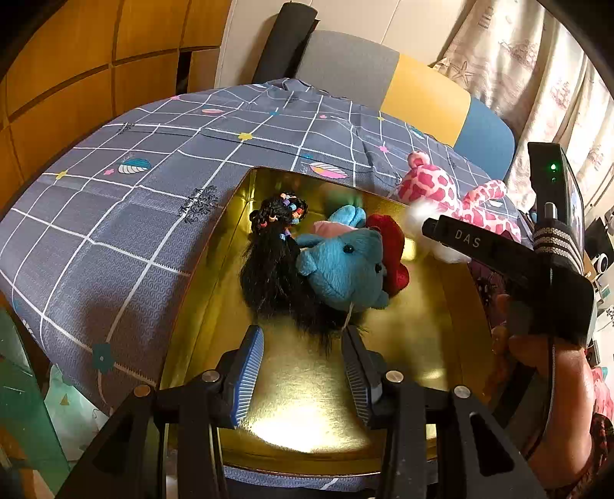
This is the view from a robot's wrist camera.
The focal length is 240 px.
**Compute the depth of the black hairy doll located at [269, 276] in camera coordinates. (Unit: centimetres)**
18.5 centimetres

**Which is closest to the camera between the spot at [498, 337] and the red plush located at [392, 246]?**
the spot at [498, 337]

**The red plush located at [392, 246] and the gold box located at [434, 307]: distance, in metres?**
0.095 metres

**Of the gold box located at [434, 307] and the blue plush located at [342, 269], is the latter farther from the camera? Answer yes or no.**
no

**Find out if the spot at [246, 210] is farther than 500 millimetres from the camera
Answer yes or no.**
no

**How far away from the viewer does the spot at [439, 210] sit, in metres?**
0.267 metres

